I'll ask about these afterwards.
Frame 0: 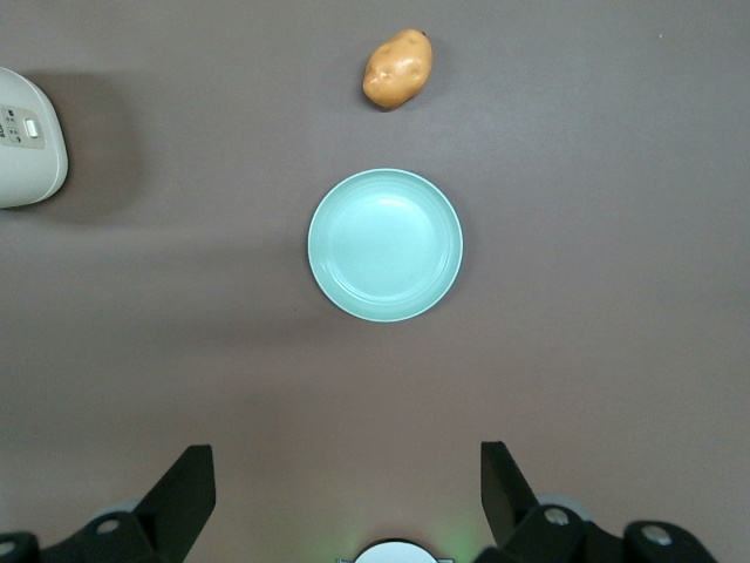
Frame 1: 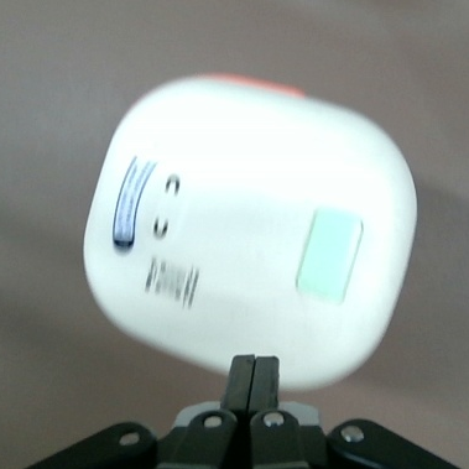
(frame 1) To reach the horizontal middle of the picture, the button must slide left.
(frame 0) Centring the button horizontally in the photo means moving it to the right.
